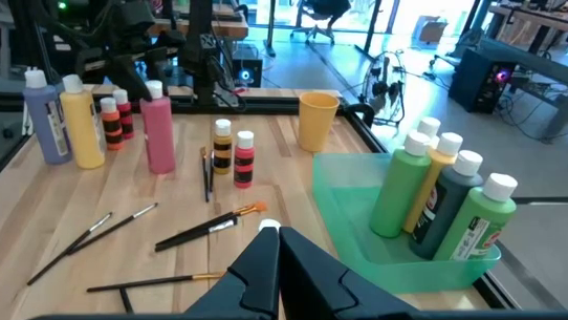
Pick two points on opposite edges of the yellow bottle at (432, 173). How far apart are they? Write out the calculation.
Physical size ≈ 16.3 cm
Edges: (404, 230), (453, 133)
Size in the image = √((453 - 404)² + (230 - 133)²) = 109 px
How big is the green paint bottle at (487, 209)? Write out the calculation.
Physical size ≈ 11.3 cm
Edges: (460, 259), (506, 175)
Size in the image = √((506 - 460)² + (259 - 175)²) = 96 px
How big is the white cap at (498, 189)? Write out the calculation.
Physical size ≈ 3.2 cm
Edges: (493, 200), (506, 174)
Size in the image = √((506 - 493)² + (200 - 174)²) = 29 px
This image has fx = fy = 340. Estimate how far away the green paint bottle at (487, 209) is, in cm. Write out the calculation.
Depth = focal length · physical size / size in the image = 340 · 11.3 / 96 = 40.0 cm
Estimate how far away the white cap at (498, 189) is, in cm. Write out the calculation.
Depth = focal length · physical size / size in the image = 340 · 3.2 / 29 = 37.5 cm
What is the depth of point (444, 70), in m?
3.912
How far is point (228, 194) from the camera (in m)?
0.587
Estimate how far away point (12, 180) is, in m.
0.574
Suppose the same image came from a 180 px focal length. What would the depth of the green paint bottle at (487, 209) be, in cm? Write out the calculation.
Depth = focal length · physical size / size in the image = 180 · 11.3 / 96 = 21.2 cm
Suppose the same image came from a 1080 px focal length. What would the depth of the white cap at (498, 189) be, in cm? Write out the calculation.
Depth = focal length · physical size / size in the image = 1080 · 3.2 / 29 = 119.2 cm
